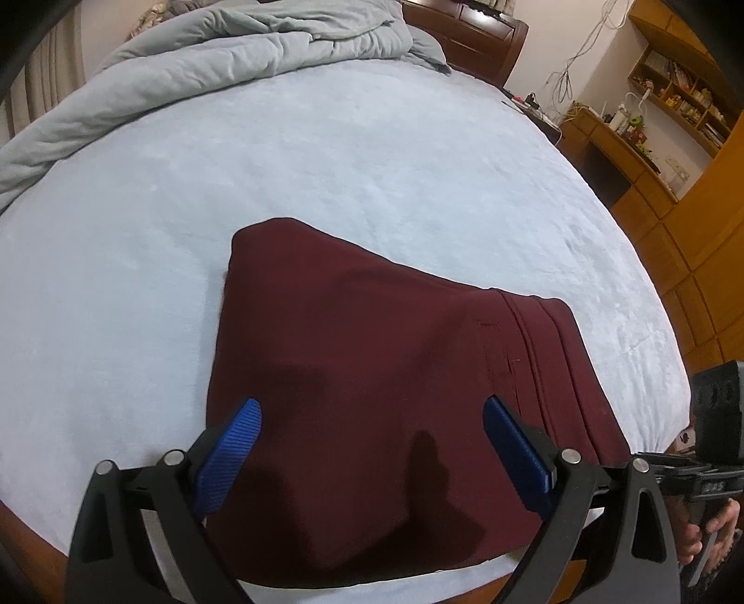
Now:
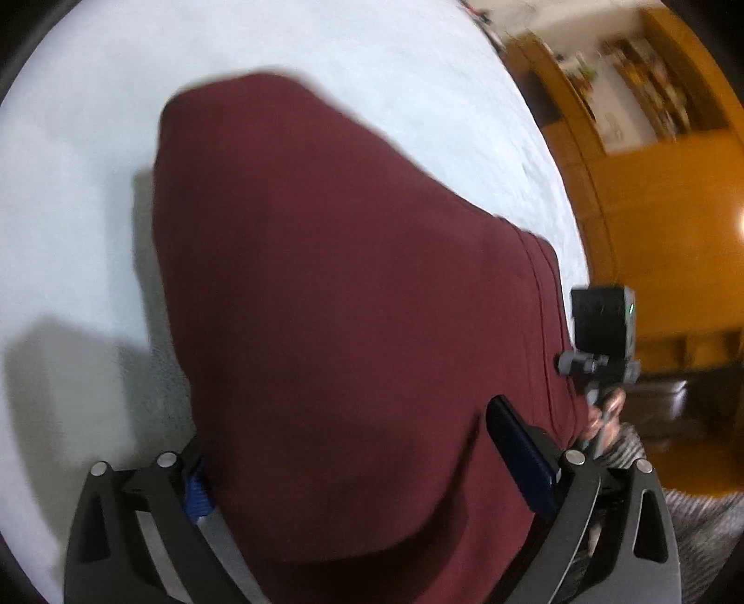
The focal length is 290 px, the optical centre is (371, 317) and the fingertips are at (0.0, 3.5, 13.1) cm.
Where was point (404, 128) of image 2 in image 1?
[422, 236]
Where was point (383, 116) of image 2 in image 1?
[400, 228]
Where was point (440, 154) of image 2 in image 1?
[462, 251]
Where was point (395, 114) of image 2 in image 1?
[415, 225]
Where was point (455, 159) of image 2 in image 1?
[480, 252]
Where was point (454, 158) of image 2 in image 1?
[479, 251]
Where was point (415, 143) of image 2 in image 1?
[432, 247]
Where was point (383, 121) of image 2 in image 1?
[398, 233]
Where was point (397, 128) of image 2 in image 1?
[412, 237]
